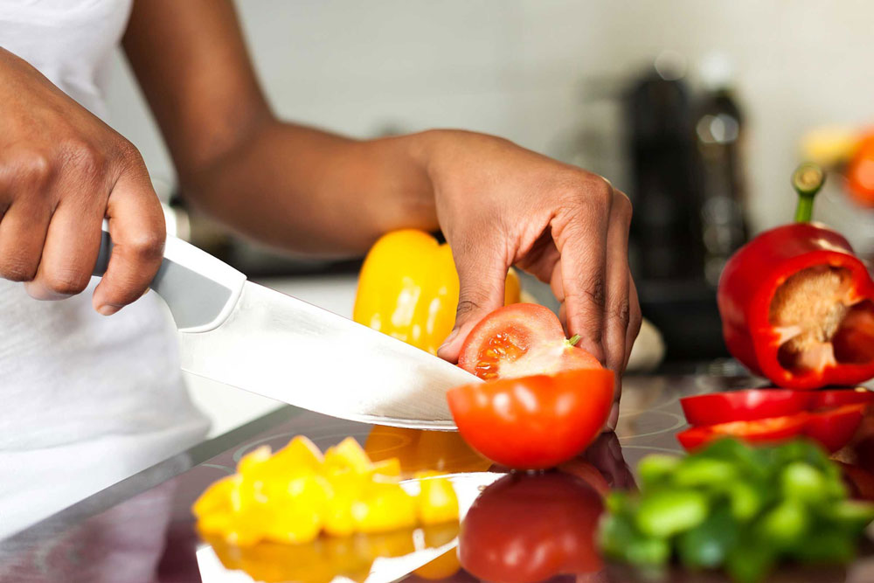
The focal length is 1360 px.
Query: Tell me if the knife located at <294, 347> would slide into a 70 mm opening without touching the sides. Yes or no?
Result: yes
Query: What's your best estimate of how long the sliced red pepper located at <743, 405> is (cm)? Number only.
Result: 9.1
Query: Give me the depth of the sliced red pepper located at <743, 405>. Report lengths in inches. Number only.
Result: 25.6
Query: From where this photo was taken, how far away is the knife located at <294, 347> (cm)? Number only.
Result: 64.6
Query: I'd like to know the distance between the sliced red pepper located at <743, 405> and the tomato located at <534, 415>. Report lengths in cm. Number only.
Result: 12.3
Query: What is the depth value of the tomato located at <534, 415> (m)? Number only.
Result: 0.585
